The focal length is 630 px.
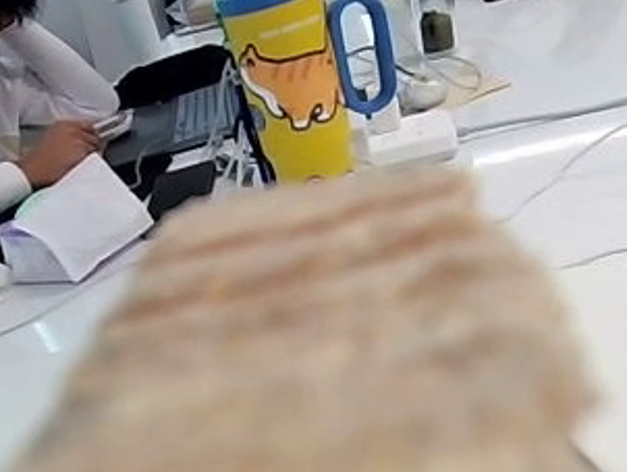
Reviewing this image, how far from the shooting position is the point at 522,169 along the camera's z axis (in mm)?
589

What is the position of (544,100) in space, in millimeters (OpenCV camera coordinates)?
(254, -145, 720)

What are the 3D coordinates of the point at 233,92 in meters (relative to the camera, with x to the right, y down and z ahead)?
(-0.137, -0.242, 1.120)

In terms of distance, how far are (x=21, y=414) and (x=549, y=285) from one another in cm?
38.3

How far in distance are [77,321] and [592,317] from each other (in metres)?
0.418

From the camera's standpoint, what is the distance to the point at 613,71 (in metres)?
0.743

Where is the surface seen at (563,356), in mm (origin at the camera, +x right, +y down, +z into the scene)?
(143, 69, 355)

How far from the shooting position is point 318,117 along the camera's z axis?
53.4cm

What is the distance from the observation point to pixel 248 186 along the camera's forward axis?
0.729 meters

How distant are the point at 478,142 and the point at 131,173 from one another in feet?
1.552

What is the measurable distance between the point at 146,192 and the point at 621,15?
0.697m

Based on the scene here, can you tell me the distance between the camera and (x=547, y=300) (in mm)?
406

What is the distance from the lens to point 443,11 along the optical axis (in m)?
1.011

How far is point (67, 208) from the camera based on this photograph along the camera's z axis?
2.076 ft

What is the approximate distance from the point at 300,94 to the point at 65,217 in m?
0.273

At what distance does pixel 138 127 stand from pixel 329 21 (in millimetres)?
641

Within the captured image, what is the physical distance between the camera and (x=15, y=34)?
1.160 meters

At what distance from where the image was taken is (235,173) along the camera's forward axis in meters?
0.772
